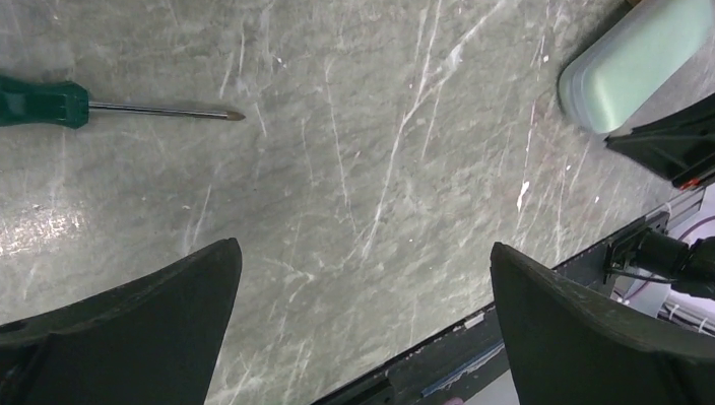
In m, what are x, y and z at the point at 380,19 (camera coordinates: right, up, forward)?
(0.015, 0.117, 0.278)

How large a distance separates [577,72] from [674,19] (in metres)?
0.131

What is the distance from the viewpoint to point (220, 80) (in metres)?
0.235

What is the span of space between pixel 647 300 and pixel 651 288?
2.7 centimetres

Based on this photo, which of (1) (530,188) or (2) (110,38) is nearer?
(2) (110,38)

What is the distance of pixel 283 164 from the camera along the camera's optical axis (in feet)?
0.895

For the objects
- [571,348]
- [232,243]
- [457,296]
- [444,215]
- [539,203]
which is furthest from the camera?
[539,203]

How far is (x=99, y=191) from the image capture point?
219mm

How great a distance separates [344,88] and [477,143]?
0.484 feet

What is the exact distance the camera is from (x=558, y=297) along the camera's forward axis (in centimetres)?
9.2

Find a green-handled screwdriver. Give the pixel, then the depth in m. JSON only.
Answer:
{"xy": [14, 106], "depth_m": 0.176}

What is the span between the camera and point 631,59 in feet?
1.298

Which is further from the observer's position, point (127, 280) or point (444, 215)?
point (444, 215)

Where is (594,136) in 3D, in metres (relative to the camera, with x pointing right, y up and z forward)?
(0.276, 0.077, 0.492)

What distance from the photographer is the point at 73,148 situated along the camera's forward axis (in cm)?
20.7

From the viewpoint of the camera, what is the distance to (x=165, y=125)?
0.743ft

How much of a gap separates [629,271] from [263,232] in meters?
0.626

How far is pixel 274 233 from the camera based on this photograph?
0.285 m
